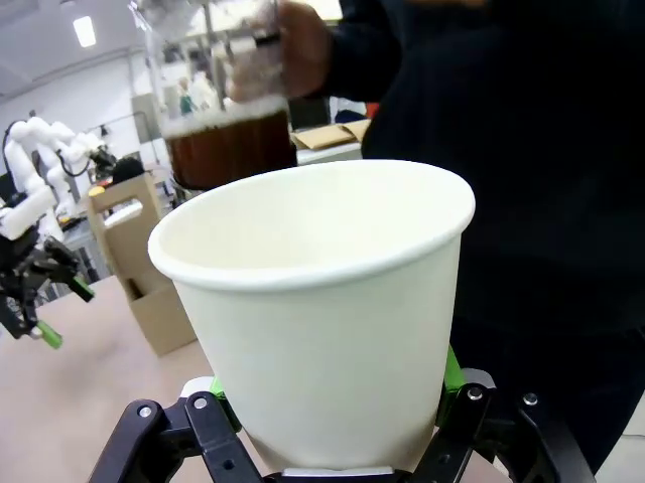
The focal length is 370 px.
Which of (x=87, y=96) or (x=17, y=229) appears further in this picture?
(x=87, y=96)

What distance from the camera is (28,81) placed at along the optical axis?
3853 millimetres

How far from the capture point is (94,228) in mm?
419

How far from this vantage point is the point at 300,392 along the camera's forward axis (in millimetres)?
74

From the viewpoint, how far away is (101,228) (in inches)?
17.07

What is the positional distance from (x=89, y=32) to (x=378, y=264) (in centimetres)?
494.6

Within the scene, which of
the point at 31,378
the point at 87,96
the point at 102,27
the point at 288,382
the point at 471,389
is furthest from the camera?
the point at 87,96

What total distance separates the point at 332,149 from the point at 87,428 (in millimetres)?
1486

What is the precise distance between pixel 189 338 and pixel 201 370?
0.229 feet

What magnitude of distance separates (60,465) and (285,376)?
0.412m

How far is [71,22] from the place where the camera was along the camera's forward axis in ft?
8.830

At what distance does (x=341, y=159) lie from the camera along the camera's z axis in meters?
1.591

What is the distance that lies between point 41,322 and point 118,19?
15.196 feet

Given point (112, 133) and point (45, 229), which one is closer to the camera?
point (45, 229)

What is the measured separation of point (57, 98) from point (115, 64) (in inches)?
43.62

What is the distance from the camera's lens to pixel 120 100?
5.063 meters

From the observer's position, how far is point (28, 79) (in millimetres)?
3819

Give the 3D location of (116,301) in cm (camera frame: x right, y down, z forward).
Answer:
(-39.8, 10.0, 62.8)

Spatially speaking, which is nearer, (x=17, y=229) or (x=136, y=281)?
(x=17, y=229)

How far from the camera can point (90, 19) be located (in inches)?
111.66

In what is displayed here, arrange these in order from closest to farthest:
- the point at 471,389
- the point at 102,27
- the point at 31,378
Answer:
the point at 471,389, the point at 31,378, the point at 102,27

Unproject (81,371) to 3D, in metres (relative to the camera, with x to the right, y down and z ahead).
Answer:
(-0.358, 0.181, 0.440)

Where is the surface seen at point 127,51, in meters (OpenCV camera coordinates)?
(-3.235, -3.276, 4.856)
